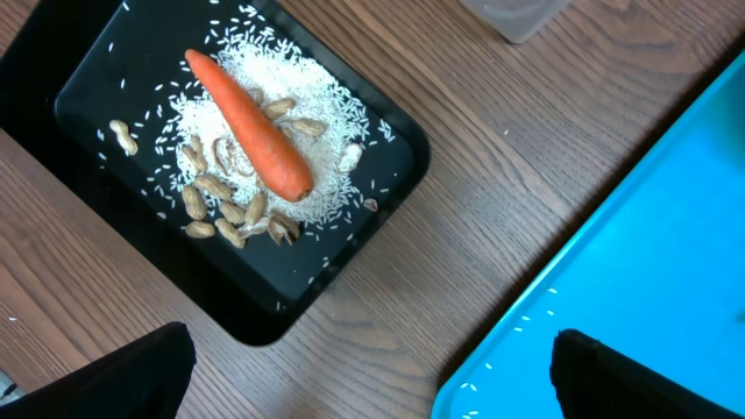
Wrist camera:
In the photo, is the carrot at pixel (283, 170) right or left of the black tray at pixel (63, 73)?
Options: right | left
right
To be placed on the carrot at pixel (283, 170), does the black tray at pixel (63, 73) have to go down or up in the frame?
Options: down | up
down
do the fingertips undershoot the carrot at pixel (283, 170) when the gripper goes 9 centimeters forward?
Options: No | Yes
Yes
